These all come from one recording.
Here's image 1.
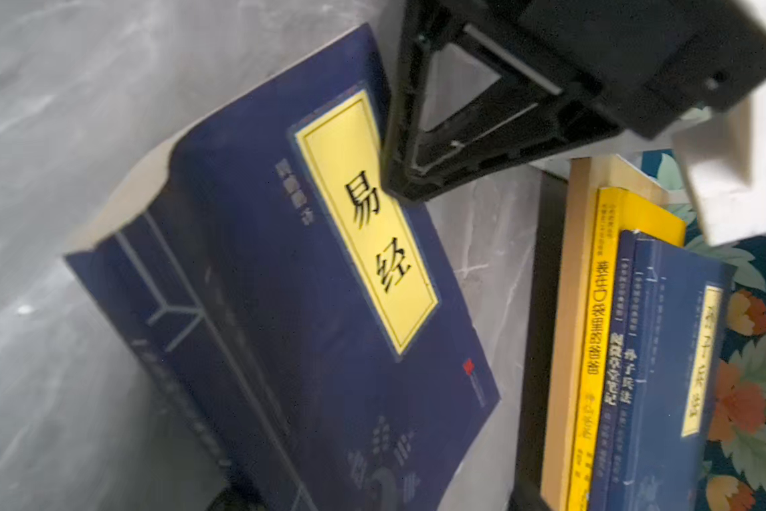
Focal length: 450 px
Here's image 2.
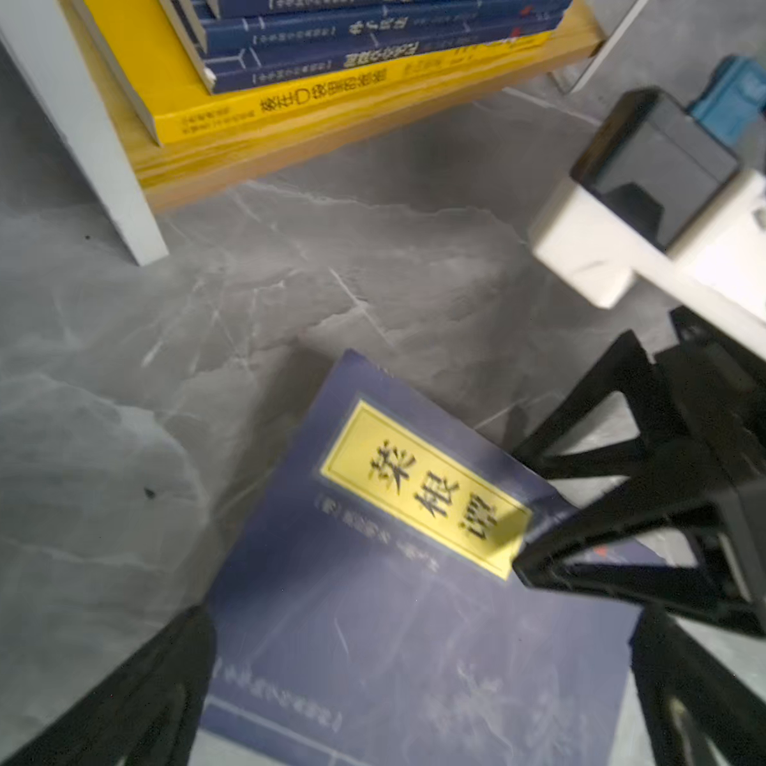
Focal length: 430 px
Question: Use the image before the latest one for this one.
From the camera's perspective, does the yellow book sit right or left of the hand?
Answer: Right

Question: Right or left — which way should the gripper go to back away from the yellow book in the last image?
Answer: Right

